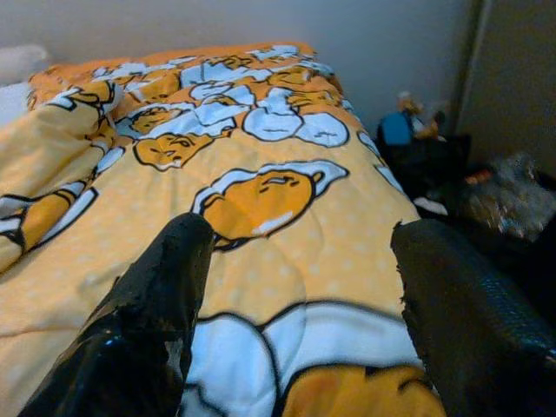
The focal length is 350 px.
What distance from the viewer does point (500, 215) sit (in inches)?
34.01

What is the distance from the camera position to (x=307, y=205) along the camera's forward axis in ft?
1.29

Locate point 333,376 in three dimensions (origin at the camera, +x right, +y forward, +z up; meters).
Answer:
(0.042, 0.260, -0.125)

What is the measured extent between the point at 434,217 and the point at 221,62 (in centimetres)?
73.5

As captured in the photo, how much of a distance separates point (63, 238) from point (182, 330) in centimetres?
39.7

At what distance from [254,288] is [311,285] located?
0.163 feet

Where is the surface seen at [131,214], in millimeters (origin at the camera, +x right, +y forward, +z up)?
(-174, 425, -9)

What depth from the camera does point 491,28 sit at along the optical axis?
3.791 feet

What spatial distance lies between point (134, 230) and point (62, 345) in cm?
13.9

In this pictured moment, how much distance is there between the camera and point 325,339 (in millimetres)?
272

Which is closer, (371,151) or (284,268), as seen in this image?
(284,268)

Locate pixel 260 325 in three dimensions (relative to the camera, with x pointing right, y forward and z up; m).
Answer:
(-0.013, 0.283, -0.095)

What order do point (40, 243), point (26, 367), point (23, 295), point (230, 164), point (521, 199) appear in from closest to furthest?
point (26, 367), point (23, 295), point (40, 243), point (230, 164), point (521, 199)

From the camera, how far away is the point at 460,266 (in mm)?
74

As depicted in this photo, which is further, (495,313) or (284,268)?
(284,268)

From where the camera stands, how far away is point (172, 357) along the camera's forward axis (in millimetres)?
68

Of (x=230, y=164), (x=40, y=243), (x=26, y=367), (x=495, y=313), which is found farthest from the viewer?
(x=230, y=164)

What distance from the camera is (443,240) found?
8.3 cm

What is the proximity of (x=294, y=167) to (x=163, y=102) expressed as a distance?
505mm

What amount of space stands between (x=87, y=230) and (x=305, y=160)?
0.923ft

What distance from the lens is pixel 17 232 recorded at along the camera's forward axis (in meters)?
0.40

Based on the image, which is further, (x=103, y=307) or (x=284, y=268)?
(x=284, y=268)

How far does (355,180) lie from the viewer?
1.447ft
